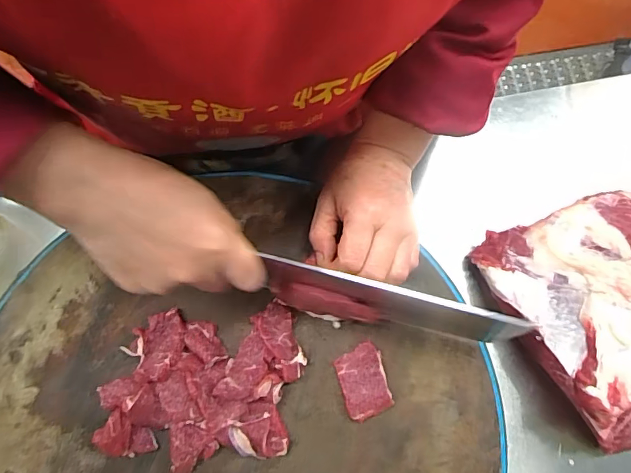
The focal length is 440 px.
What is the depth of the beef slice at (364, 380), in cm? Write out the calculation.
Endpoints: (356, 346), (375, 415)
Real size ≈ 5.5 cm
Size in pixels = √((375 - 356)² + (415 - 346)²) = 72 px
Depth = focal length · real size / size in pixels = 440 · 5.5 / 72 = 33.6 cm
